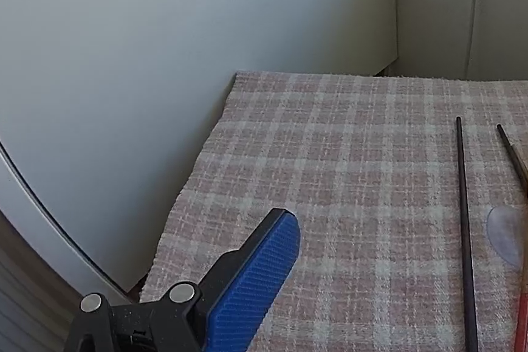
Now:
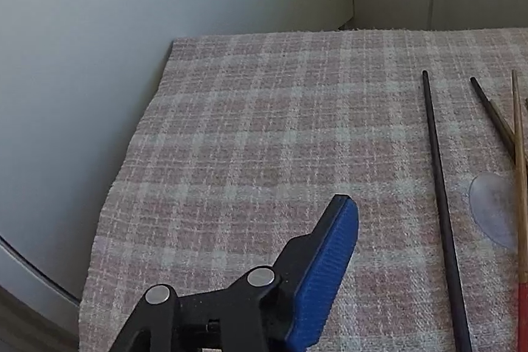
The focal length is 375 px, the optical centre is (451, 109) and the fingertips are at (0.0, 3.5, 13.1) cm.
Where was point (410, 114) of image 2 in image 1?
[443, 153]
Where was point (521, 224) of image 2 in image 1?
[527, 247]
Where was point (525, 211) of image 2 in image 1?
out of view
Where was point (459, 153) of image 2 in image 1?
[482, 188]
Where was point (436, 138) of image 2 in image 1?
[464, 175]
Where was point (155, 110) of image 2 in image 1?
[220, 133]
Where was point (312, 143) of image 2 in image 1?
[360, 172]
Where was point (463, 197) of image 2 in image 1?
[482, 223]
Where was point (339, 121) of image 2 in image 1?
[384, 155]
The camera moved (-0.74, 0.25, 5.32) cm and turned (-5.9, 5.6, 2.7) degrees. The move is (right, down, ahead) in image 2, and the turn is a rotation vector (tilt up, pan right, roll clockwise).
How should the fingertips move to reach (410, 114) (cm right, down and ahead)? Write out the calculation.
Same point in image 1: (443, 153)
Lens distortion: small
With the camera's turn undone = (443, 153) rotated by (5.9, -5.6, -2.7) degrees = (407, 116)
Parallax in x = 407 - 410 = -3 px, too small to triangulate
Depth ≈ 26.4 cm
Right of the camera = (x - centre x) * depth / focal length = (410 - 451) * 26.4 / 375 = -2.9 cm
Down from the camera = (y - centre y) * depth / focal length = (114 - 109) * 26.4 / 375 = 0.4 cm
Offset = (right, down, depth) - fingertips = (-2.9, 0.4, 26.4) - (0.0, 3.5, 13.1) = (-2.9, -3.1, 13.3) cm
Between the fingers? no
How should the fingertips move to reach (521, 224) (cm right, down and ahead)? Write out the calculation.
Same point in image 1: (527, 247)
Lens distortion: too large to triangulate
Depth ≈ 20.2 cm
Right of the camera ≈ 3.9 cm
Down from the camera ≈ 6.5 cm
Offset = (right, down, depth) - fingertips = (3.9, 6.5, 20.2) - (0.0, 3.5, 13.1) = (3.9, 3.0, 7.1) cm
Between the fingers? no
